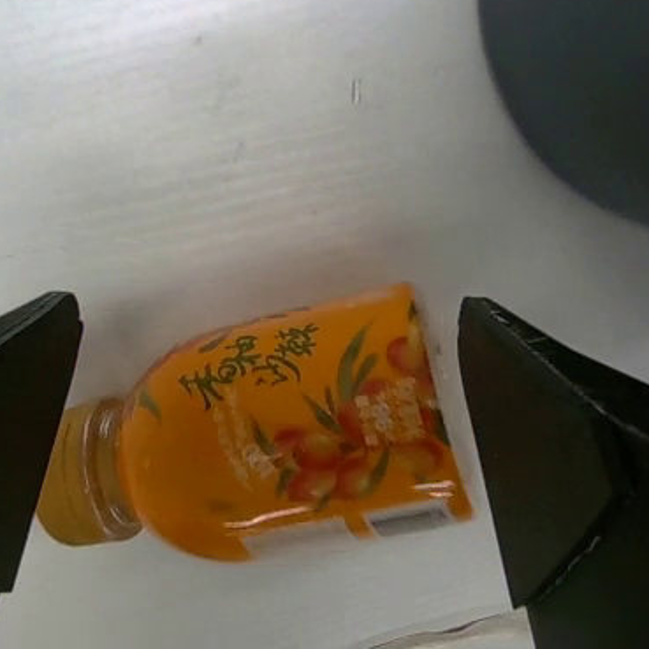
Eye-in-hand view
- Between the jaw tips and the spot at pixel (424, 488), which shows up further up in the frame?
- the jaw tips
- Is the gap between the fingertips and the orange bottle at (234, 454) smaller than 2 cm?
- no
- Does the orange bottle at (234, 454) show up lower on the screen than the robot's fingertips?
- yes
